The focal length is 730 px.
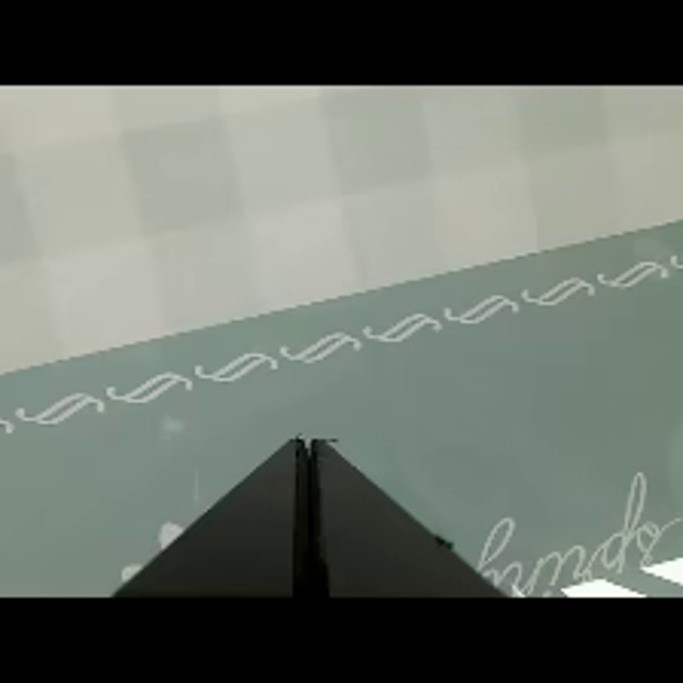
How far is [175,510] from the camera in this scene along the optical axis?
29.4cm

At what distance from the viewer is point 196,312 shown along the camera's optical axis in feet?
0.939

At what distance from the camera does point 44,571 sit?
288 mm

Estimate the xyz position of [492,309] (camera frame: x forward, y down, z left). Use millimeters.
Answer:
(307, -18, -73)

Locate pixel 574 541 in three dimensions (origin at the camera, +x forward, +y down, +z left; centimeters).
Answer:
(32.5, 8.3, -11.4)

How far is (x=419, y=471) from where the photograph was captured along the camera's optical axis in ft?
1.015

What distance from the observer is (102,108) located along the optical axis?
0.270 meters

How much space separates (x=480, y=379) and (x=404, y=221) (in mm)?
74

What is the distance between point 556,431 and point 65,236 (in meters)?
0.217

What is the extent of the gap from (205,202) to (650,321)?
19.7 centimetres

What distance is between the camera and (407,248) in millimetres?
297

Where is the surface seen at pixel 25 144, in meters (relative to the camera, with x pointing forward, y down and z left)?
(0.268, -0.076, 0.107)

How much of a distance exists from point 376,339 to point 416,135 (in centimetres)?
8.3

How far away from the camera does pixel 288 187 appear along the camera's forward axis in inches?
11.25

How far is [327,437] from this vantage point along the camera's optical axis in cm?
30.1

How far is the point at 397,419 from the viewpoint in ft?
1.002

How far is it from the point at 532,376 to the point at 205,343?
138 millimetres

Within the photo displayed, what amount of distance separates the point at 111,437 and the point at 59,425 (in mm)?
20
